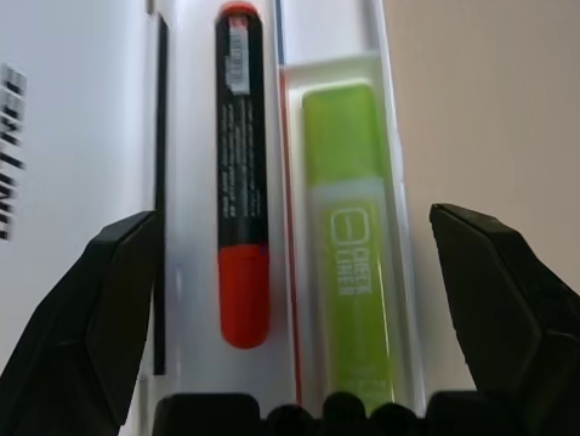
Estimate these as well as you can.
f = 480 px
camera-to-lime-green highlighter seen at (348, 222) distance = 15.4 centimeters
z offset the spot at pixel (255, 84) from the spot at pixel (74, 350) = 9.5 centimeters
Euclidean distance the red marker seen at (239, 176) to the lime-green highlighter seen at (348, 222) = 3.9 centimeters
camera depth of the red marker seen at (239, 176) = 16.0 centimeters
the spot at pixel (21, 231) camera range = 13.4 centimeters
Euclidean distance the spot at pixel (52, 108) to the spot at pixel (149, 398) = 9.9 centimeters
